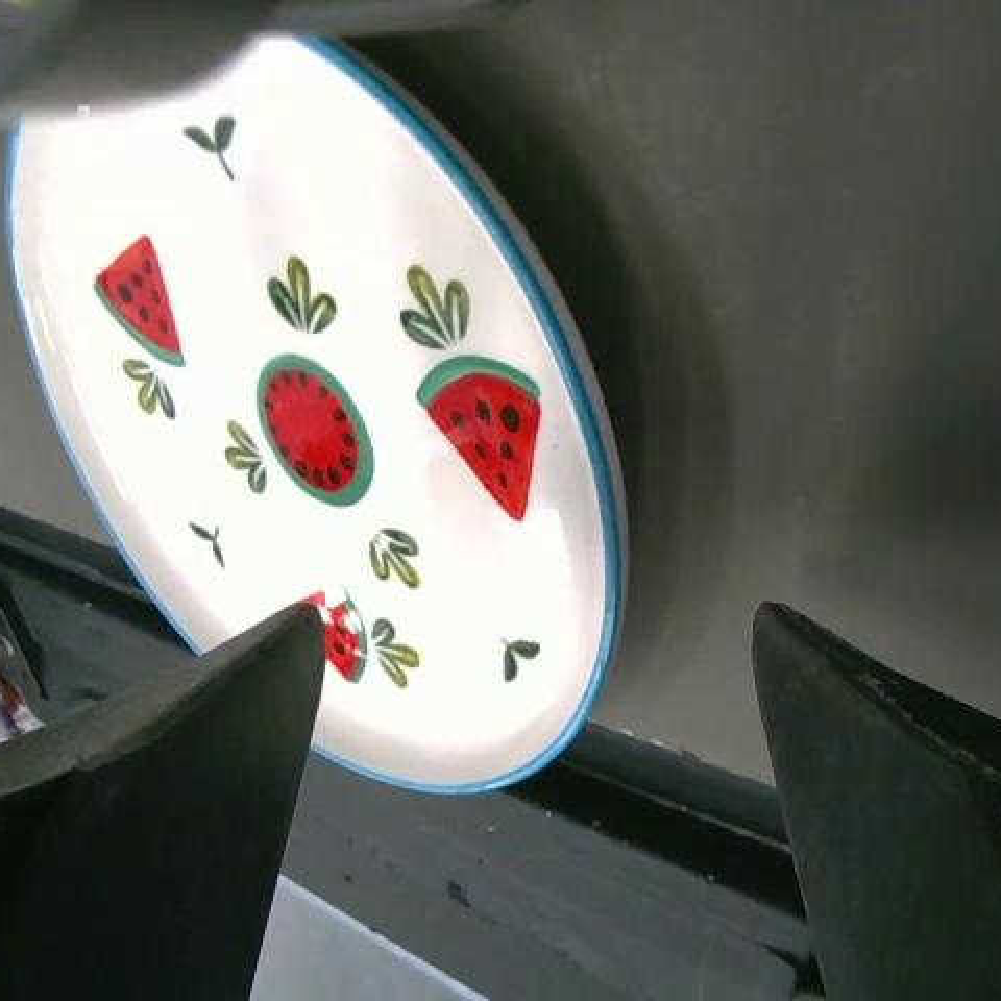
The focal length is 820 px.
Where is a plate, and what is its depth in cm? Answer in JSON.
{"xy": [315, 370], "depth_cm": 19.9}
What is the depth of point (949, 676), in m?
0.151
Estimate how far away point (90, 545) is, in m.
0.364
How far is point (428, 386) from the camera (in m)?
0.179
